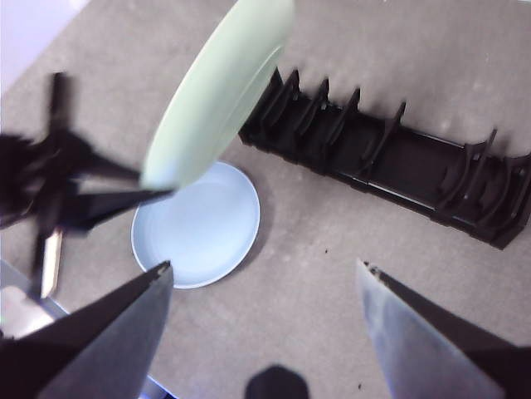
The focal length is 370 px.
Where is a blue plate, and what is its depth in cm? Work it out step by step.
Pixel: (200, 229)
Edges: (140, 266), (258, 197)
Apparent size = √((258 - 140)² + (266 - 197)²) = 137 px
Real size ≈ 19.8 cm
Distance = focal length × real size / apparent size = 370 × 19.8 / 137 = 53.5 cm
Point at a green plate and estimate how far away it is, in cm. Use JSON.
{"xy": [220, 92], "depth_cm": 30.1}
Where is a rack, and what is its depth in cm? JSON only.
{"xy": [390, 159], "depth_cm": 54.3}
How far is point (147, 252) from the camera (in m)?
0.559
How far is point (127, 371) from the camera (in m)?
0.096
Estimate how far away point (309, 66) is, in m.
0.657
